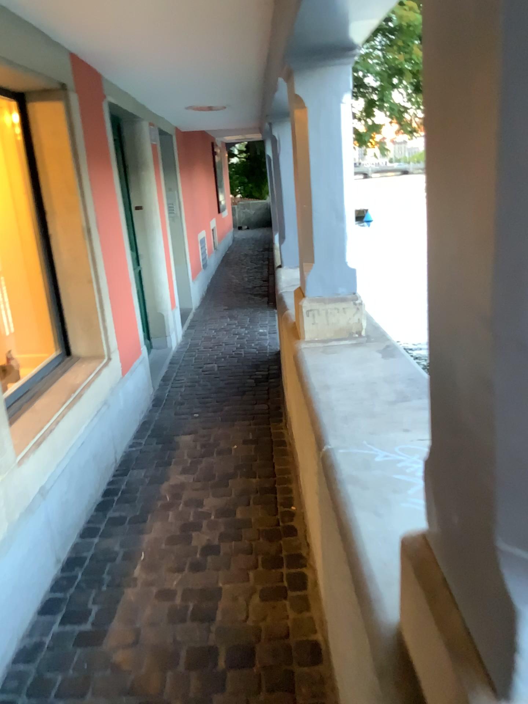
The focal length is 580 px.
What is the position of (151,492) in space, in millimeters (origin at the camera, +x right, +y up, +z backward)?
(-535, -710, -2793)

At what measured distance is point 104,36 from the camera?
8.72ft

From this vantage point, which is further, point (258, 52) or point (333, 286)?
point (258, 52)

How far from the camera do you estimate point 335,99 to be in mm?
2223

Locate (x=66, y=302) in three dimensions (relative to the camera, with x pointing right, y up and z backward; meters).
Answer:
(-1.05, 0.22, -3.12)

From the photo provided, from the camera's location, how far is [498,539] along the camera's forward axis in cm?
55

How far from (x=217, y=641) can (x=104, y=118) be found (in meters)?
2.98

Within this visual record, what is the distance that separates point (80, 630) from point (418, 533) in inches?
58.9

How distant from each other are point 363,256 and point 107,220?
5.23 feet

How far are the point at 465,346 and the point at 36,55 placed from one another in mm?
2572

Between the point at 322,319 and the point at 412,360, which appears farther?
the point at 322,319

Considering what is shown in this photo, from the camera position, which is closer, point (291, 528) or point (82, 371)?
point (291, 528)

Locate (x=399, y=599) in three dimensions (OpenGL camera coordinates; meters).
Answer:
(0.21, -0.40, -0.91)

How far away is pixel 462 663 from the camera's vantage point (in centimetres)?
64

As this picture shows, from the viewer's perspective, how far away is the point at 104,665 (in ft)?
5.80

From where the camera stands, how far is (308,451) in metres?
1.90

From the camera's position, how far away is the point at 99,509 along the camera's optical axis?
2.67m

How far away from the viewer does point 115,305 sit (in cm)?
335

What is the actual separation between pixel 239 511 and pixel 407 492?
1.41 m

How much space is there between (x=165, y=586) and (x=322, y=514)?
74 cm

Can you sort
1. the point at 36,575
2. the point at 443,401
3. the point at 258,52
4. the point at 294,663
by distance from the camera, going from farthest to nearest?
the point at 258,52
the point at 36,575
the point at 294,663
the point at 443,401

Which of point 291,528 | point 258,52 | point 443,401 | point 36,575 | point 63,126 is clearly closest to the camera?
point 443,401

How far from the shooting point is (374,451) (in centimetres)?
148
